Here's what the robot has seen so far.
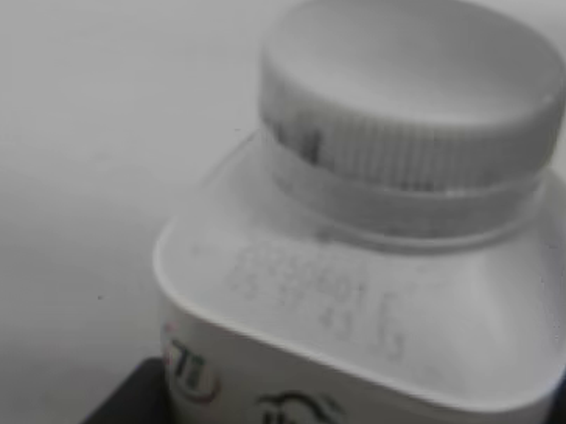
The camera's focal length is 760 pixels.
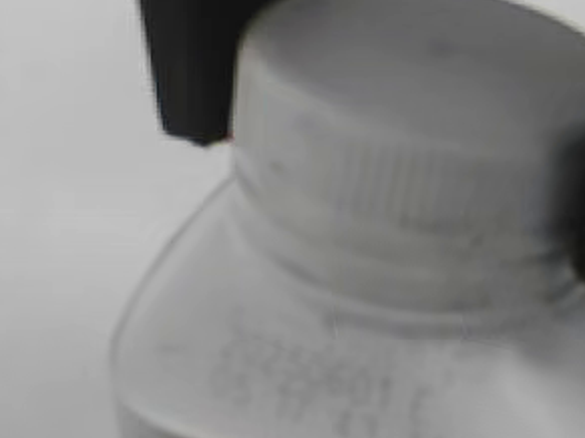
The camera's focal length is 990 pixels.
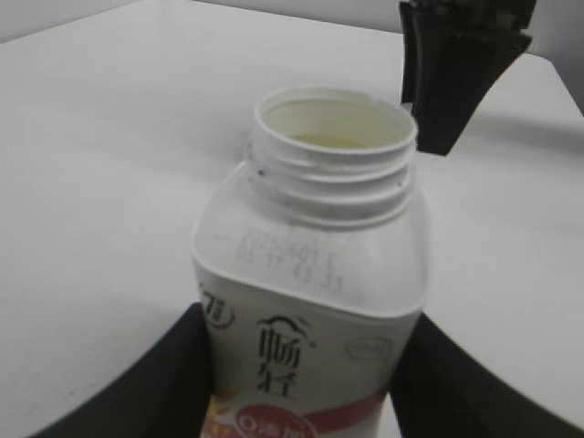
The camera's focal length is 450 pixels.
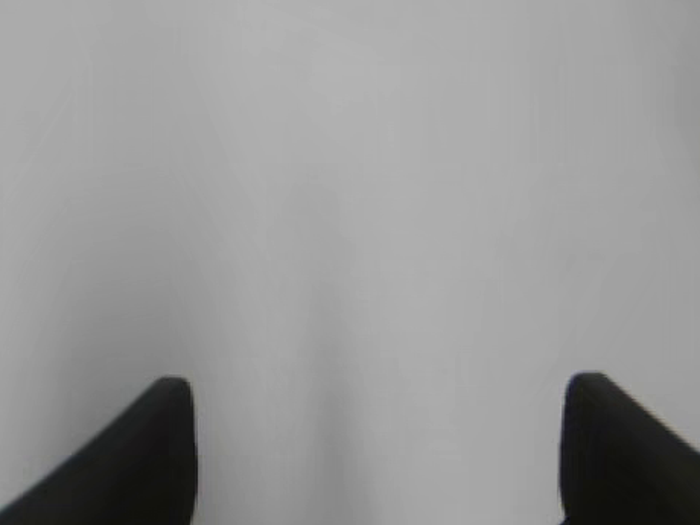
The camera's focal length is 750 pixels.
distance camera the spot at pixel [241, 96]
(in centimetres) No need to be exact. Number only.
39
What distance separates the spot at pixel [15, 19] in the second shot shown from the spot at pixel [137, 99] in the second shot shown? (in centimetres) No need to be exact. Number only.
9
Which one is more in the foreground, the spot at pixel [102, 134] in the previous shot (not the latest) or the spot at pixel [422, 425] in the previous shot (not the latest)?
spot at pixel [422, 425] in the previous shot (not the latest)
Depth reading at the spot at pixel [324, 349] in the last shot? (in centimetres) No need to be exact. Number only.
34
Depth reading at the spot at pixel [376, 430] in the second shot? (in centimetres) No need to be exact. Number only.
8
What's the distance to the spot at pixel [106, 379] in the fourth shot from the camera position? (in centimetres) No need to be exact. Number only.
33
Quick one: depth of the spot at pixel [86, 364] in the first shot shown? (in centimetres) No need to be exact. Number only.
20
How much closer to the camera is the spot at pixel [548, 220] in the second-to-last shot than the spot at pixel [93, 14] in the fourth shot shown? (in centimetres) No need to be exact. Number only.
13
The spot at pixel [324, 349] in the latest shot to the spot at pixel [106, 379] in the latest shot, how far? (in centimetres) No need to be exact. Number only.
9
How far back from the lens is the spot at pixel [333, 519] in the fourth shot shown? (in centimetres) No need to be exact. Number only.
31
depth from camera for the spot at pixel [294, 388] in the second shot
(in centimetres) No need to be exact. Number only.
9
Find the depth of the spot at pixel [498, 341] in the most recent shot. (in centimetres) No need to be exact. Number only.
34
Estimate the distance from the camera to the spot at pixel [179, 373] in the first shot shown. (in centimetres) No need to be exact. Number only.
10
